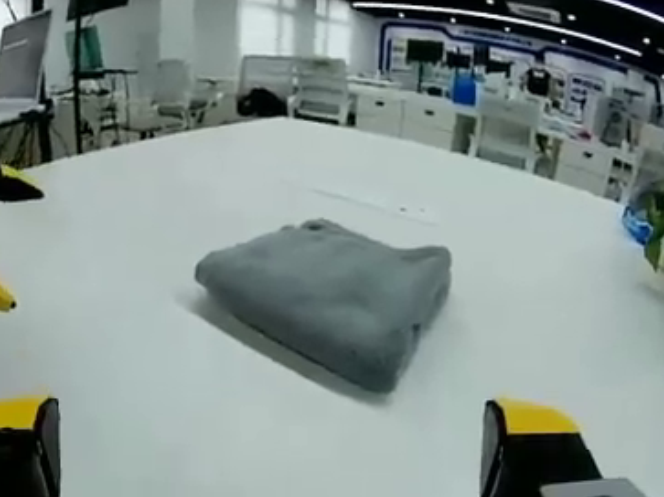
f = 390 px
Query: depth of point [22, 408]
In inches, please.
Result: 2.9in
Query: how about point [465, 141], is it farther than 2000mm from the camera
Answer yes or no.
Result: Yes
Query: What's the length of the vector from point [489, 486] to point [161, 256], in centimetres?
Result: 39.4cm
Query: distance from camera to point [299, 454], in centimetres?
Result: 21.4cm
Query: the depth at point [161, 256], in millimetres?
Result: 397mm
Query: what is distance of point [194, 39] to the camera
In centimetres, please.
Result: 374.4cm
